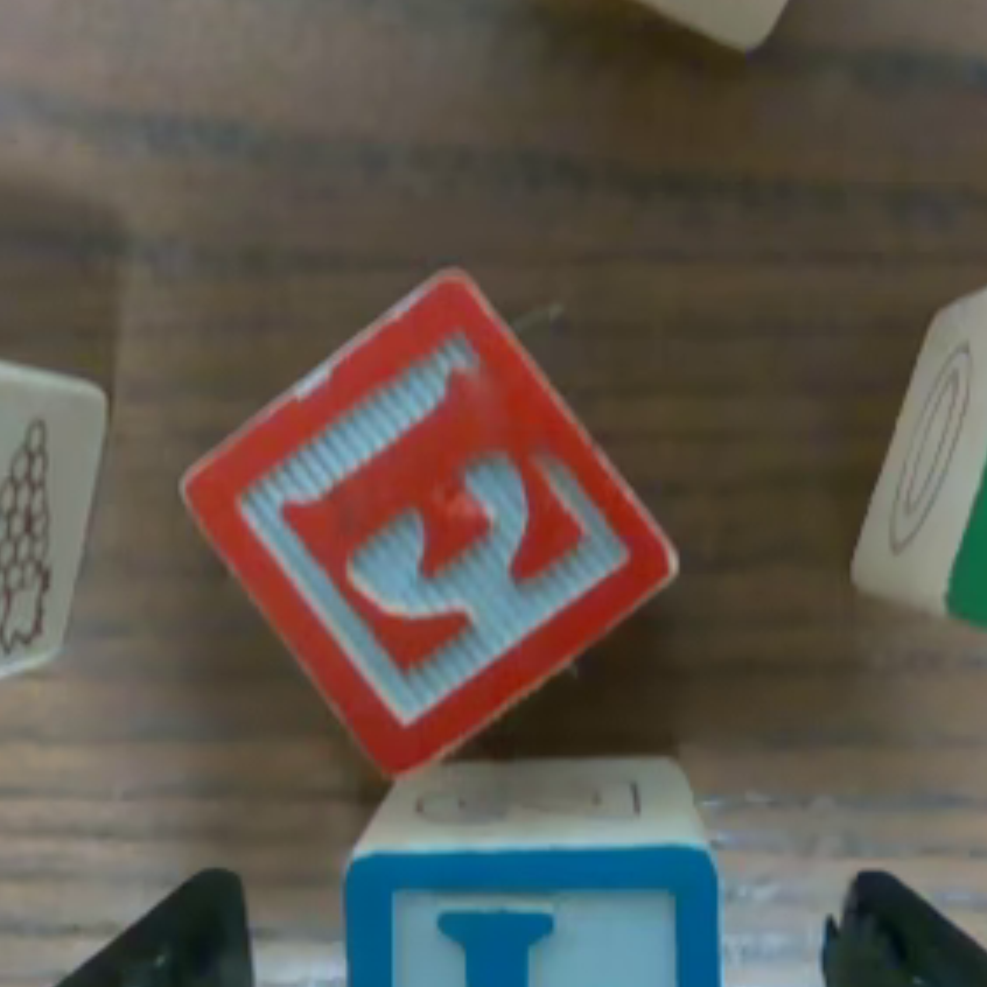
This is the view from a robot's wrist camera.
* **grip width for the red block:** 2.9 centimetres.
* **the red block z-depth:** 8.8 centimetres.
